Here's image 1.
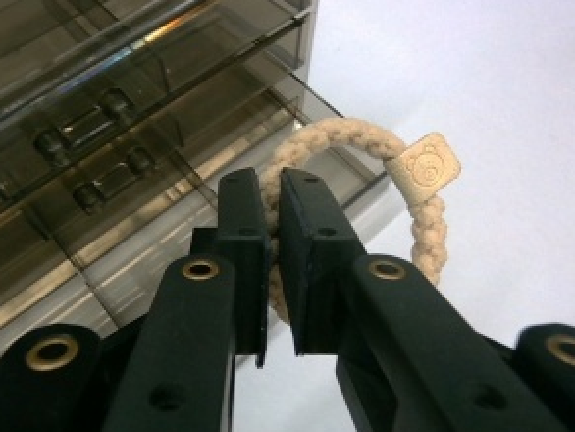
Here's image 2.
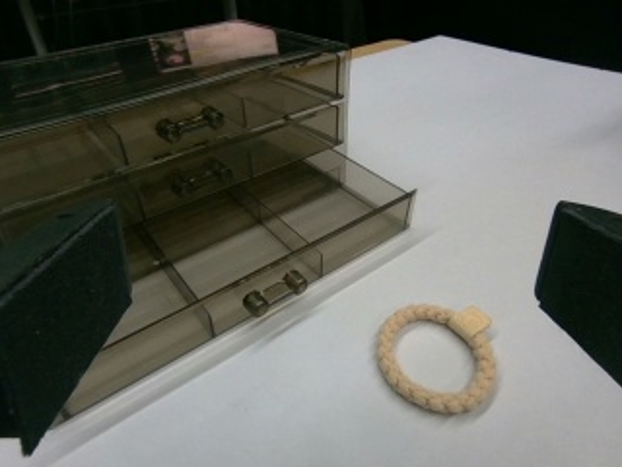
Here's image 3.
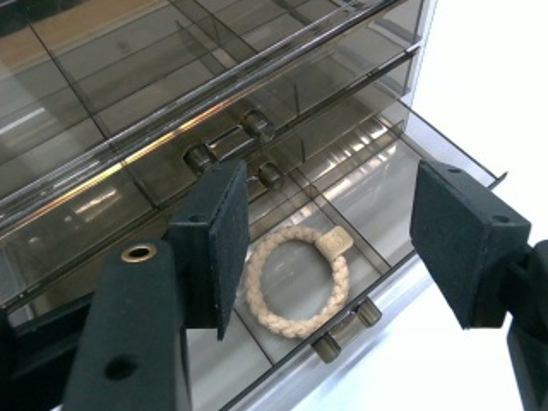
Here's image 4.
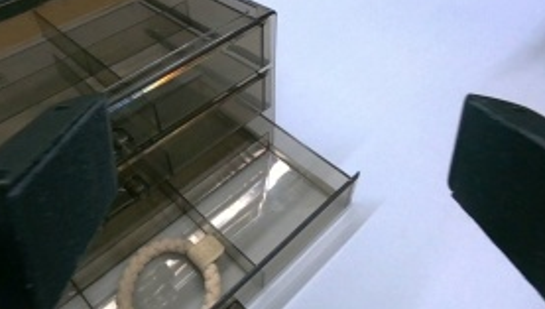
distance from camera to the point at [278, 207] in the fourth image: 26.7 centimetres
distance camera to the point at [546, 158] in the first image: 25.3 centimetres
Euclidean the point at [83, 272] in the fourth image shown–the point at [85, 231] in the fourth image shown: 16.7 centimetres
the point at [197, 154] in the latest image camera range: 24.2 centimetres
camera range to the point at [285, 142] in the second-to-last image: 17.1 centimetres
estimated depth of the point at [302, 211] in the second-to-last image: 22.0 centimetres
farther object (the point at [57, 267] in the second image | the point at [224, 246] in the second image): the point at [224, 246] in the second image
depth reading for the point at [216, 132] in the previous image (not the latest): 14.1 centimetres
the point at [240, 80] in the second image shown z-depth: 23.2 centimetres
